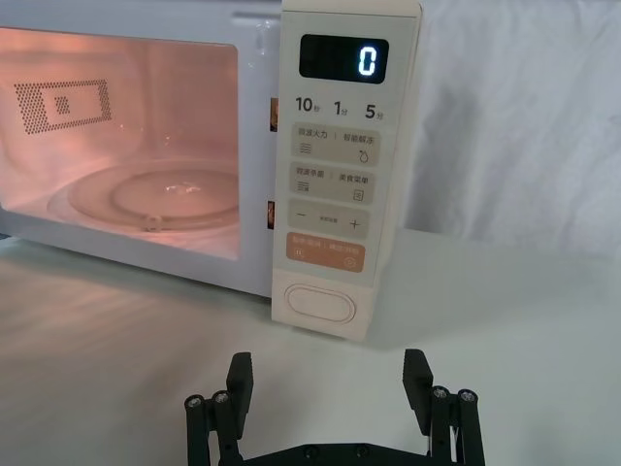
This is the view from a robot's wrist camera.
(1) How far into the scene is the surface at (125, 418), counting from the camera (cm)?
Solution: 24.7 cm
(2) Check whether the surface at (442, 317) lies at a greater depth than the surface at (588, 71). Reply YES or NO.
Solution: NO
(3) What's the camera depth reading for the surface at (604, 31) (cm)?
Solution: 48.2 cm
